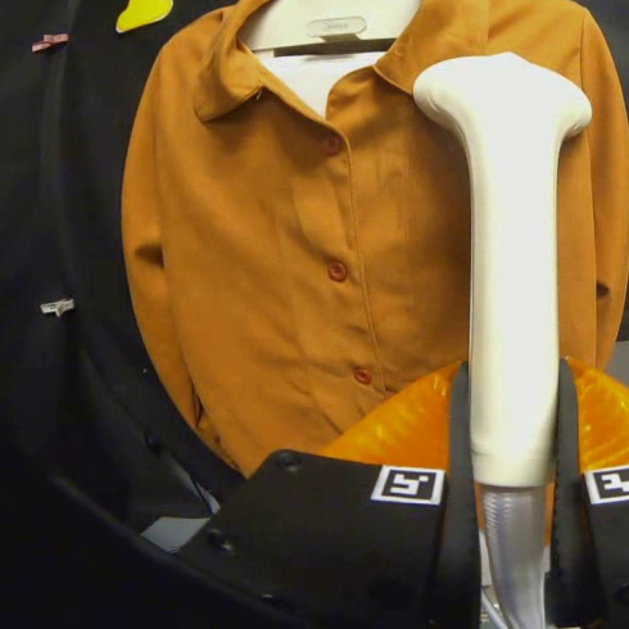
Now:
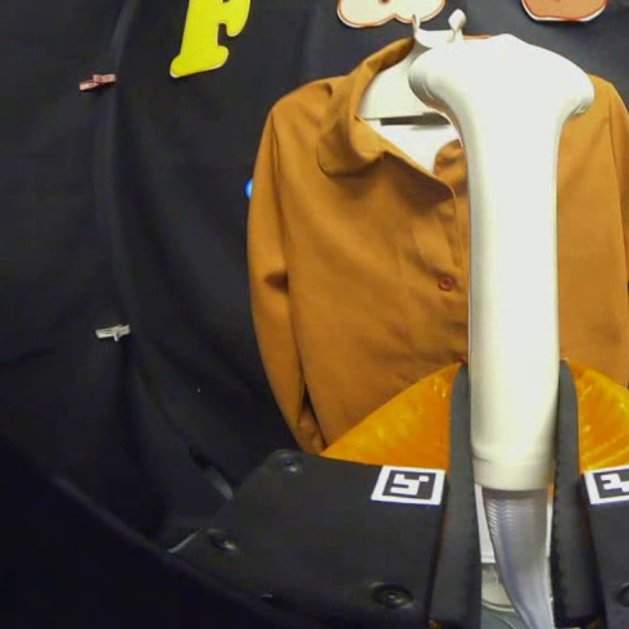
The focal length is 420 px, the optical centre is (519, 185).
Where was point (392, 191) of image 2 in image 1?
[272, 141]
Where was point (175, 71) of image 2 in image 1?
[120, 26]
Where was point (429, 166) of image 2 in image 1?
[320, 107]
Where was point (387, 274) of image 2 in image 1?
[262, 257]
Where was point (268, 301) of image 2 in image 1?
[144, 278]
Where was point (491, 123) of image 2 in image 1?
moved
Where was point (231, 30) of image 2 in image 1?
out of view
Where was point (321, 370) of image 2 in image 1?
[203, 373]
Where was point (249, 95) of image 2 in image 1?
hidden
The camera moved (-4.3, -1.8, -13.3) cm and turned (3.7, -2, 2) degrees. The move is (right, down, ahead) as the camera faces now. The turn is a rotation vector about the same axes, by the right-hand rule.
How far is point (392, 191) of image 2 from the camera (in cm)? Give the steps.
In image 1: (272, 141)
Lens distortion: too large to triangulate
Depth by eye ≈ 39.8 cm
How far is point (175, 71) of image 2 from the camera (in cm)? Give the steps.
In image 1: (120, 26)
Lens distortion: too large to triangulate
Depth by eye ≈ 71.7 cm
